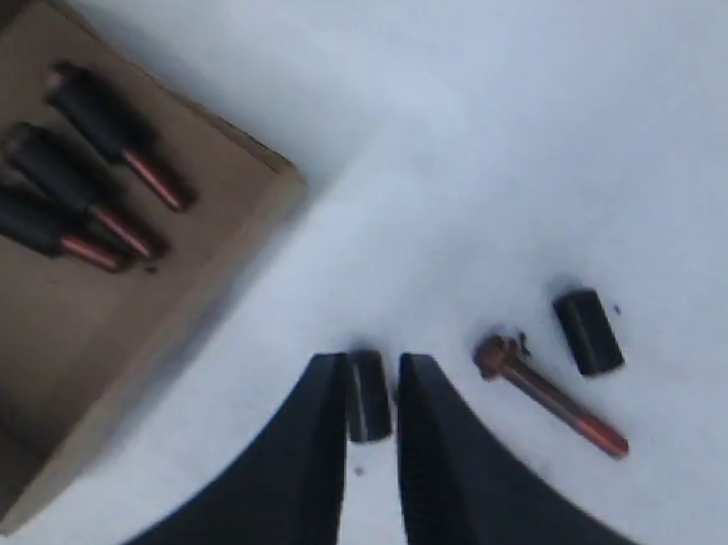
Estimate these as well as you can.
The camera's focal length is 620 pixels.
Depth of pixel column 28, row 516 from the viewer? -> 22.6 cm
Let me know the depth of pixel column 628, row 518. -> 26.5 cm
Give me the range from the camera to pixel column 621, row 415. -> 26.5 cm
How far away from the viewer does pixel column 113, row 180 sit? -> 25.0 cm
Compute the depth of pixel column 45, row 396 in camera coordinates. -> 24.7 cm
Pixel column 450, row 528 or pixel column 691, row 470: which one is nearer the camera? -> pixel column 450, row 528
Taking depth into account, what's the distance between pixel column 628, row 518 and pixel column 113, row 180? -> 25.3 cm
